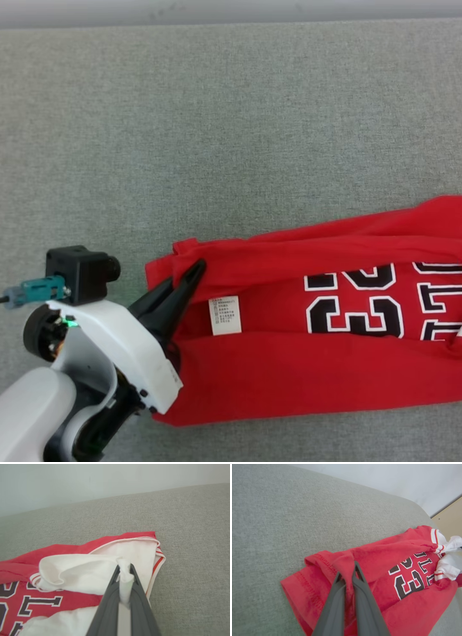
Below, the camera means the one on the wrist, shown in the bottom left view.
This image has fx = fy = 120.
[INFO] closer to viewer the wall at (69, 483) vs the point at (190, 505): the point at (190, 505)
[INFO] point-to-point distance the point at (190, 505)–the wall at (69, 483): 43.0cm
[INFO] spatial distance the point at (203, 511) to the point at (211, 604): 16.4cm
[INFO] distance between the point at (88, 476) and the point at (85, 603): 43.7cm
